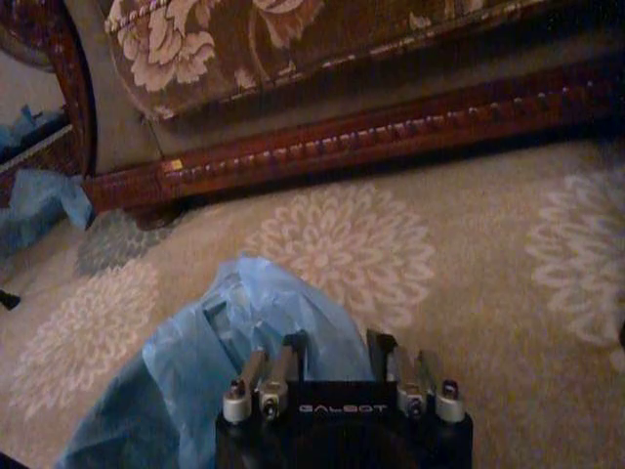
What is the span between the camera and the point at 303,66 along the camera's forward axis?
56.5 centimetres

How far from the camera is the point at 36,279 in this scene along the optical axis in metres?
0.938

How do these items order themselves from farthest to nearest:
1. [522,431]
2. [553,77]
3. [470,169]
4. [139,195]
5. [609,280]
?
[139,195] → [470,169] → [553,77] → [609,280] → [522,431]

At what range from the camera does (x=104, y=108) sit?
2.457ft

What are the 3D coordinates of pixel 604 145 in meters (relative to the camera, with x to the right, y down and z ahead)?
(0.620, -0.155, 0.677)

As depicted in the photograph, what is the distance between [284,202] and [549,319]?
602 millimetres

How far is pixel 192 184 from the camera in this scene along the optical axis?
816mm

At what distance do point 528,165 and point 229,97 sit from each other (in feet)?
2.139

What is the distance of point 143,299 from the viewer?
752 mm

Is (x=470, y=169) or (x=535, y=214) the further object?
(x=470, y=169)

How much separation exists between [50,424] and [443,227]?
2.658ft

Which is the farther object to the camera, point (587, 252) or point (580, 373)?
point (587, 252)

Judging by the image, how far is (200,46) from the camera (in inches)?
22.65

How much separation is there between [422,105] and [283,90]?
29.0 centimetres

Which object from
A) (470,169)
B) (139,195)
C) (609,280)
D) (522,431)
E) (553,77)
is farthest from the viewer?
(139,195)

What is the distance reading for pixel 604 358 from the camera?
0.422 meters

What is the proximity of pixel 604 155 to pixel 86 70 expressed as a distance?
113.1cm

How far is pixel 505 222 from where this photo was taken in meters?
0.614

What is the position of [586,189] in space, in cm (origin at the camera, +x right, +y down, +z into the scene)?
(52.8, -7.7, 61.6)

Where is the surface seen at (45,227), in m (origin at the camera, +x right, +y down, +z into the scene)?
(-0.954, -0.038, 1.108)

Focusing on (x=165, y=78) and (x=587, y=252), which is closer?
(x=587, y=252)

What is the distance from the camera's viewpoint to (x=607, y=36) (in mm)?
556

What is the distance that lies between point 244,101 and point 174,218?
0.421 metres
